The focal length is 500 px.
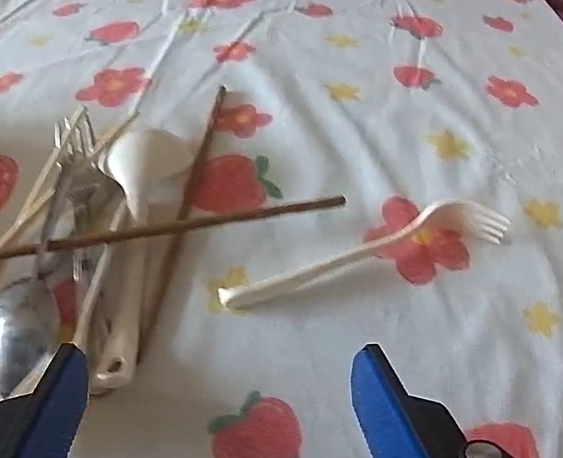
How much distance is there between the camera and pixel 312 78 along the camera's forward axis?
0.35 m

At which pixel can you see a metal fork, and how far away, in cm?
(69, 171), 27.4 cm

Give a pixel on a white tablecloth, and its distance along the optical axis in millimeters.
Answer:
(304,72), 351 millimeters

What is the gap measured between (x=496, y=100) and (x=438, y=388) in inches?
9.23

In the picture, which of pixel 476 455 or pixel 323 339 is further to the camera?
pixel 323 339

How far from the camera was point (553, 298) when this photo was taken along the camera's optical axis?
22.2cm

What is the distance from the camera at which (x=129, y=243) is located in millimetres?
239

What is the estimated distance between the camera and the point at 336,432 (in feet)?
0.59

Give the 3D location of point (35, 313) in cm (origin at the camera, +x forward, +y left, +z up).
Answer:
(19.8, 10.7, -3.8)

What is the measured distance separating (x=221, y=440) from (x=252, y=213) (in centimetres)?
11.8

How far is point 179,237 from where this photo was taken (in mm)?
244

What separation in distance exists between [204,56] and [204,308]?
0.23 metres

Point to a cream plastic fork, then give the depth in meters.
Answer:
[368, 251], 0.232 meters

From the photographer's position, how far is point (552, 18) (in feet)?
1.52

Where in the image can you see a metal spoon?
[17, 332]

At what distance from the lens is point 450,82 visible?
349 millimetres

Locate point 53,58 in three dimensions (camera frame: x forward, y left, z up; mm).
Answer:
(377, 191, 147)

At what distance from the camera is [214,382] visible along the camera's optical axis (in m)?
0.19

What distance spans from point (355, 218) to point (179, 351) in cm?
11.1

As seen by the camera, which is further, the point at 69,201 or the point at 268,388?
the point at 69,201
